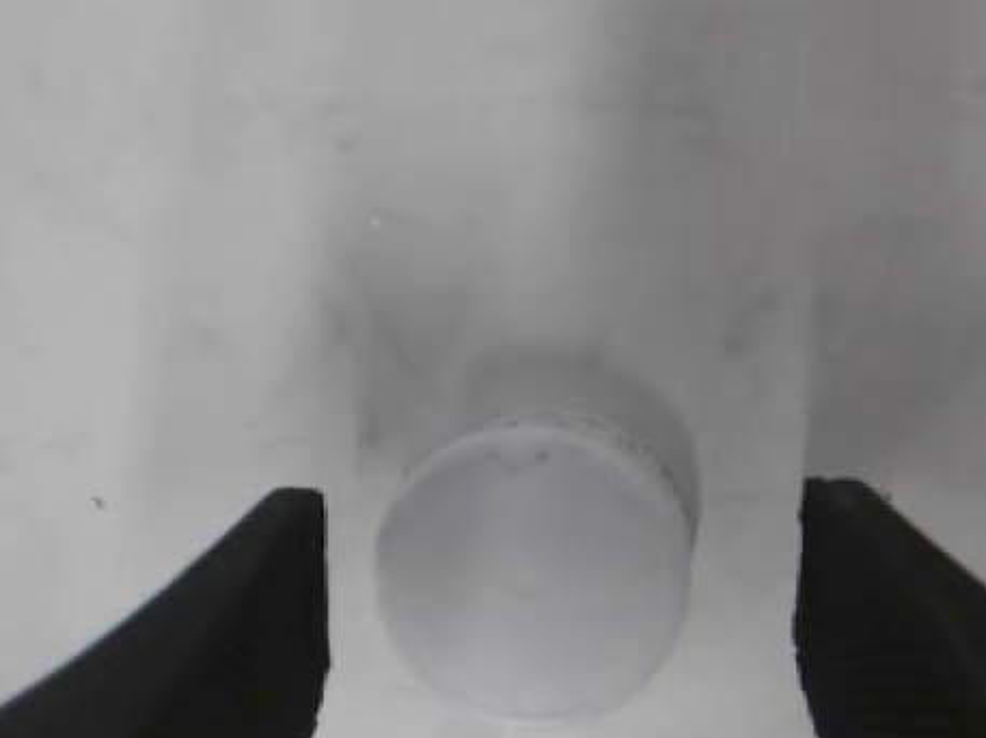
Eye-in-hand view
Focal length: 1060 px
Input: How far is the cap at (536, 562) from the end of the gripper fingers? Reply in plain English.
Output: The cap at (536, 562) lies roughly 17 mm from the fingertips.
